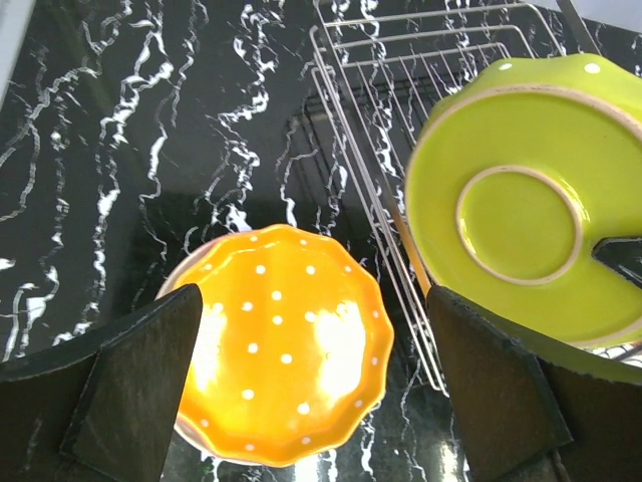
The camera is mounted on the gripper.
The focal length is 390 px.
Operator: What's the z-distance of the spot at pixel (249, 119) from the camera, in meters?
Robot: 0.431m
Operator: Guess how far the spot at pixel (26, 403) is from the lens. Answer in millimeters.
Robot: 60mm
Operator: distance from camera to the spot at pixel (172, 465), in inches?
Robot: 12.9in
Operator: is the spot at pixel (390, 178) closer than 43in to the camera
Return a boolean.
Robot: true
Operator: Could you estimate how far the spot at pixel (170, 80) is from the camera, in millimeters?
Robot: 421mm
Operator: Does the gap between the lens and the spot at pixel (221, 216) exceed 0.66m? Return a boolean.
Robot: false
